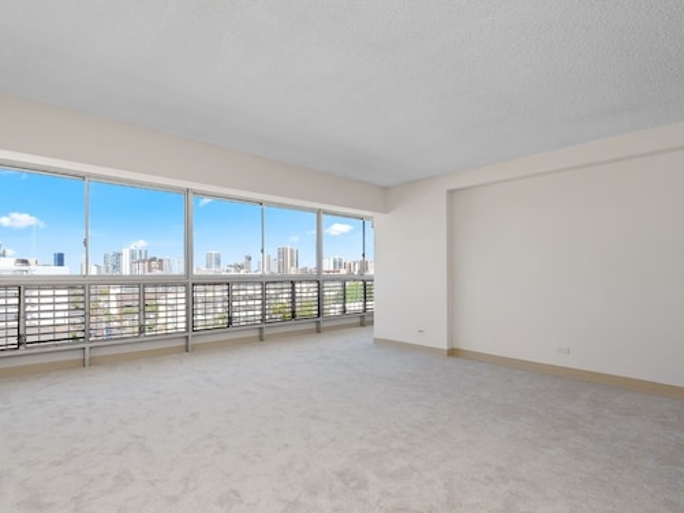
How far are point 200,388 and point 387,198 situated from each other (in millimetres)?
3898

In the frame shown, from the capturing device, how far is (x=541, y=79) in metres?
2.77

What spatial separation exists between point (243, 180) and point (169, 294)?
194 cm

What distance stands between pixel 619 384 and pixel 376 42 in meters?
3.95

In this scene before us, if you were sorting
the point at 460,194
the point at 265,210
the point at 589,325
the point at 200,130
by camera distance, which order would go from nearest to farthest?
the point at 200,130 → the point at 589,325 → the point at 460,194 → the point at 265,210

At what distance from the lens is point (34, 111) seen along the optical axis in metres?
2.91

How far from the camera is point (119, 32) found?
81.4 inches

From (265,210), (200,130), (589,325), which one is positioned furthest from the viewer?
(265,210)

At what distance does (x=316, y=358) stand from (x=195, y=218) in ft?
8.46

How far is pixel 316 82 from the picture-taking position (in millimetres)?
2715

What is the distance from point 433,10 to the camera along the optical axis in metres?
2.01

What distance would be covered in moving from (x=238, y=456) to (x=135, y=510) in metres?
0.65

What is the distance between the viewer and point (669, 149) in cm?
374

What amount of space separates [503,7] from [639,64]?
1216 millimetres

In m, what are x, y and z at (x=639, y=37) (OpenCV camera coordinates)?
(1.63, -1.21, 2.32)

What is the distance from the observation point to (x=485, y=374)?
169 inches

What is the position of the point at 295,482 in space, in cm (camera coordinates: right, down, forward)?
(-25, 120, 198)

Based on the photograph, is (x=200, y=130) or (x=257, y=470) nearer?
(x=257, y=470)

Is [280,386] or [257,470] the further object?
[280,386]

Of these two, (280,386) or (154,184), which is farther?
(154,184)

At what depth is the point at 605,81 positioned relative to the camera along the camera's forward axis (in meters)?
2.81

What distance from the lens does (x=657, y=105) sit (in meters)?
3.26

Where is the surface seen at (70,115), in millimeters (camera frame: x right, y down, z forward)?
(-2300, -1188, 3094)
